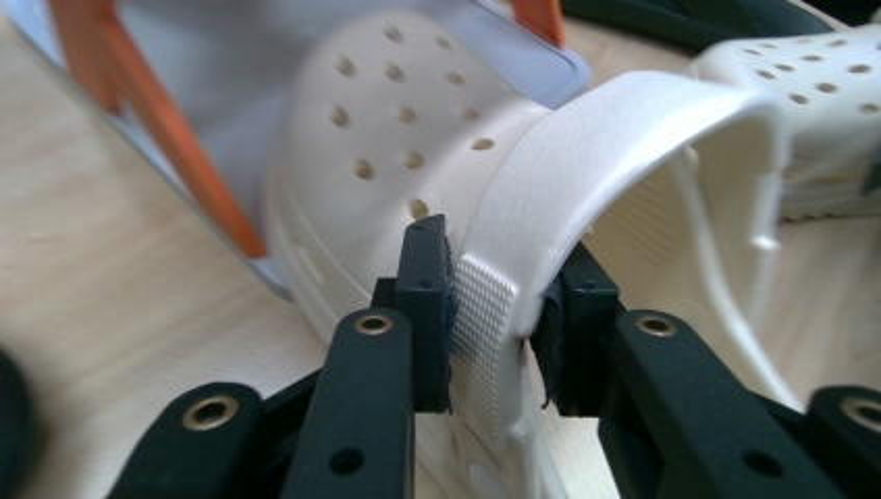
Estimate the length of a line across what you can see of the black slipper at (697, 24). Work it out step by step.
Actual size ≈ 16.1 cm
Opposite edges: (611, 24), (828, 24)
Size in pixels = 828 - 611 = 217 px
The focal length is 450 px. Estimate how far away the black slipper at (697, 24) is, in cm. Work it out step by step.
Distance = focal length · actual size / size in pixels = 450 · 16.1 / 217 = 33.4 cm
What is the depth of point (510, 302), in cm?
8.4
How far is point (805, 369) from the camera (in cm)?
21.0
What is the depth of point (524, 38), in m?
0.296
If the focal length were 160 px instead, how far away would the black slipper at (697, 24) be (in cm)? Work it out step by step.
Distance = focal length · actual size / size in pixels = 160 · 16.1 / 217 = 11.9 cm
